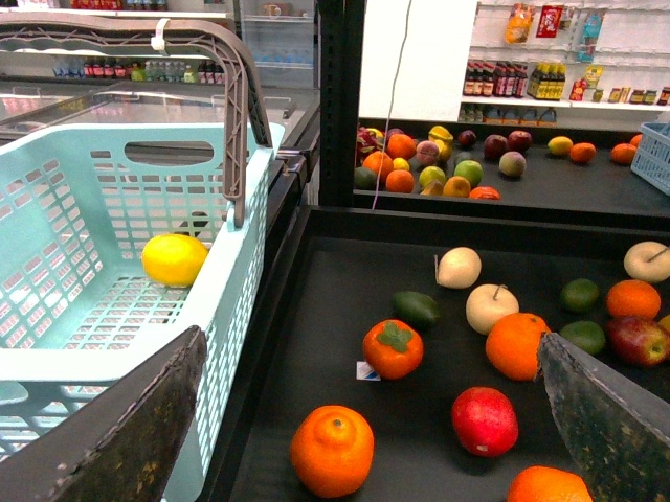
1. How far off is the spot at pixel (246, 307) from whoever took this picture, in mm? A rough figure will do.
428 millimetres
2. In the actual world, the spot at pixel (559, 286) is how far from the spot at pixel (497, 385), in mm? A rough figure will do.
326 millimetres
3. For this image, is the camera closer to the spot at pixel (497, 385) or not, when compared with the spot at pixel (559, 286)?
yes
